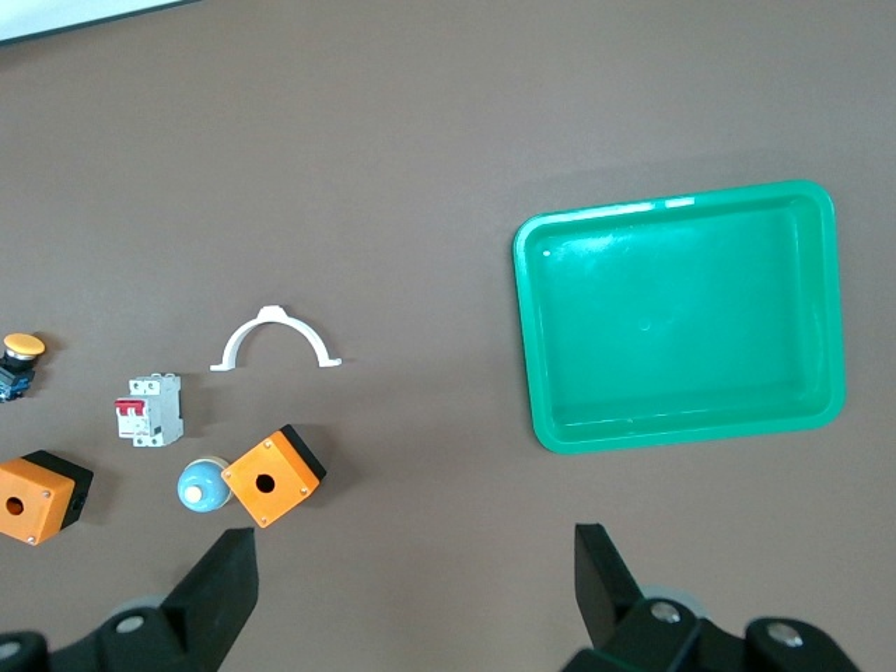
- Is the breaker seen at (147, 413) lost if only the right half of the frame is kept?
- Yes
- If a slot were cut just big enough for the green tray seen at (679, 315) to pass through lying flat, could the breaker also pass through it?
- Yes
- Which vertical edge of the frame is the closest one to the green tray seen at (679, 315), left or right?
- Right
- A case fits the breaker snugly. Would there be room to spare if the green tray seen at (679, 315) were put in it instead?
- No
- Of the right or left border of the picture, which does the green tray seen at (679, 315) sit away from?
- Left
